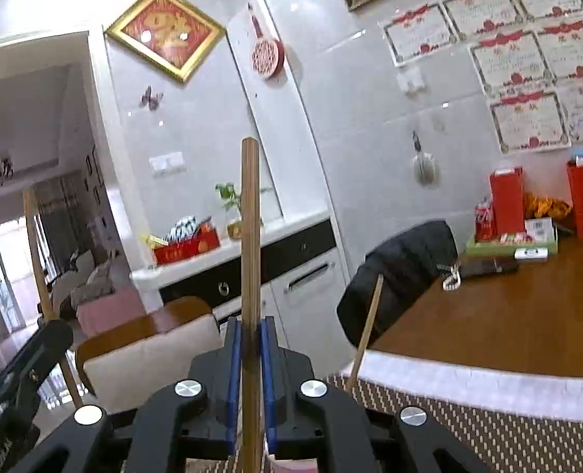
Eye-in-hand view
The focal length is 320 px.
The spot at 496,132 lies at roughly 0.91m from the camera.
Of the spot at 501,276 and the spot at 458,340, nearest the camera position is the spot at 458,340.
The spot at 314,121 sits 1.49m from the camera.
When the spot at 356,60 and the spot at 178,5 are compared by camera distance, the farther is the spot at 178,5.
